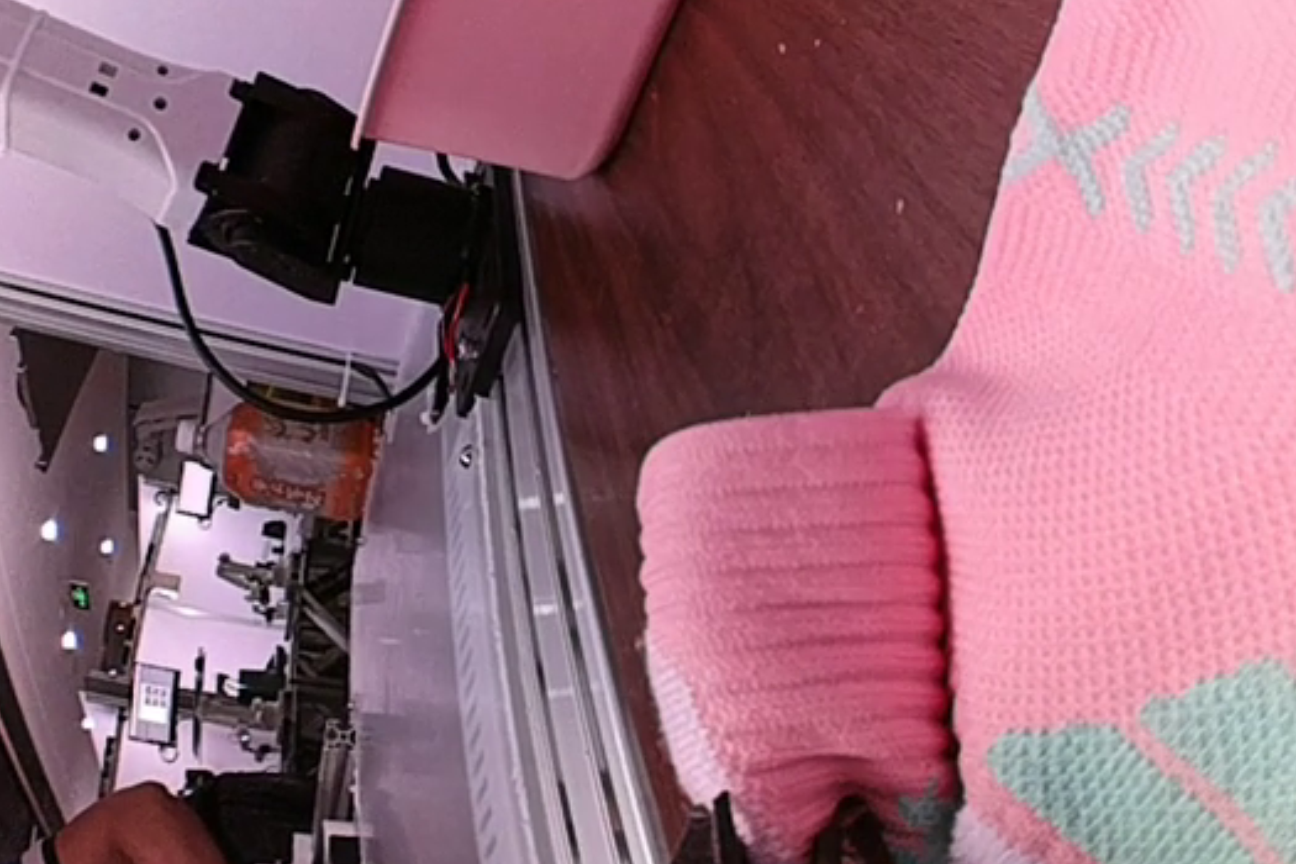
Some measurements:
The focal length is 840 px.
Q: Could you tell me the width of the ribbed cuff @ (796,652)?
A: Roughly 1.3in
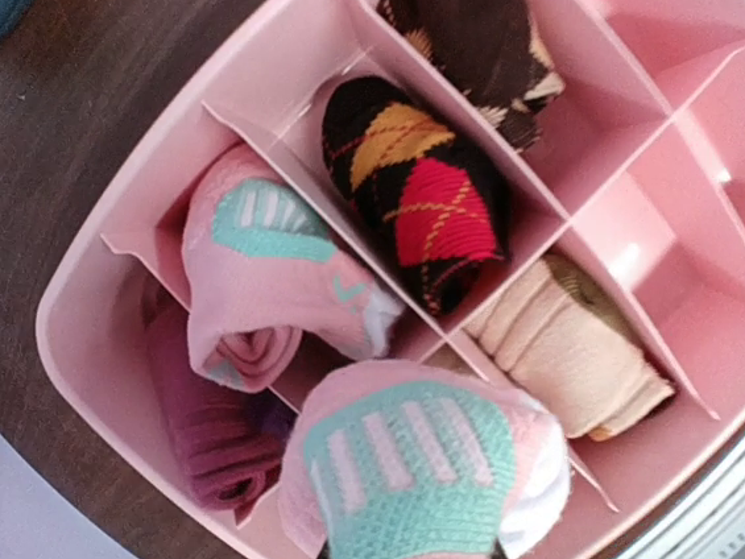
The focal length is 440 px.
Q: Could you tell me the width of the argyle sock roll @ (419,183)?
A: Roughly 1.9in
